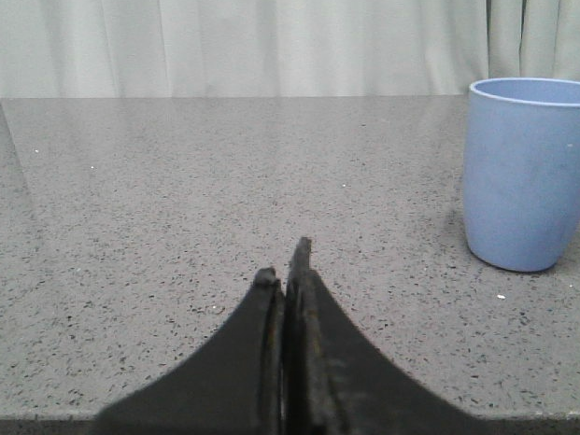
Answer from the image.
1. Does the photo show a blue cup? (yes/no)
yes
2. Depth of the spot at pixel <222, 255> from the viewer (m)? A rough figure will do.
0.30 metres from the camera.
